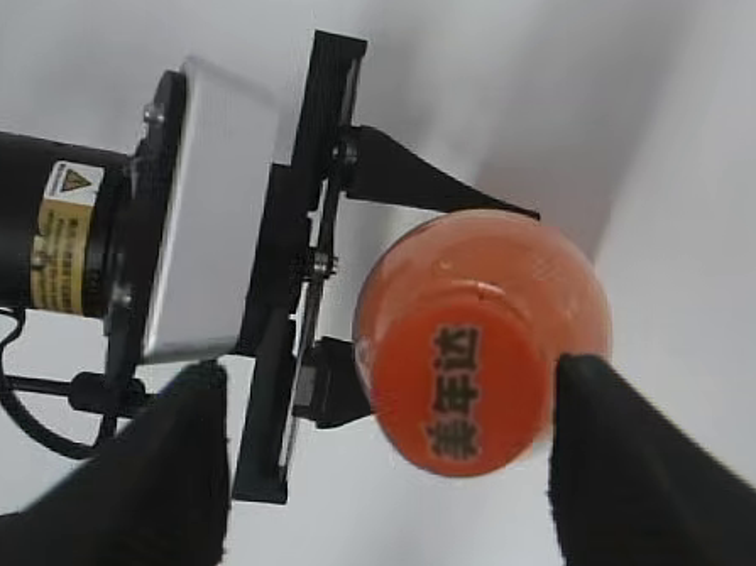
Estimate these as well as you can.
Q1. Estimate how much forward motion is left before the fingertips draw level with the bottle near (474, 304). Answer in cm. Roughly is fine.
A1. 2

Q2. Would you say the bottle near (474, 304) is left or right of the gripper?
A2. right

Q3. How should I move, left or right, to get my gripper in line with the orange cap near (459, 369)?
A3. right

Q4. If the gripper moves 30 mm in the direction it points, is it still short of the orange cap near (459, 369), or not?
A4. No

